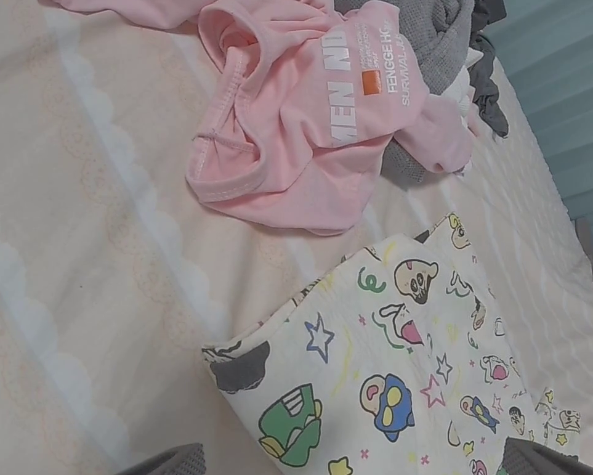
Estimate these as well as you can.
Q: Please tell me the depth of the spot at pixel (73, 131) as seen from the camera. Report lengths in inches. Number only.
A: 6.2
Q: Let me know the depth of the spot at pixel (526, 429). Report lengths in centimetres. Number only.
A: 30.4
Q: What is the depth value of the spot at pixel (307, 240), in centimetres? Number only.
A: 22.2
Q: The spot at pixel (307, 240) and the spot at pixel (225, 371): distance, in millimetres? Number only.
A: 111
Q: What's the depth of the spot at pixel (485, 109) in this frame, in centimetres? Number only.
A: 54.2
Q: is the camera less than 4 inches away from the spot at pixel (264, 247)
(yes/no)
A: no
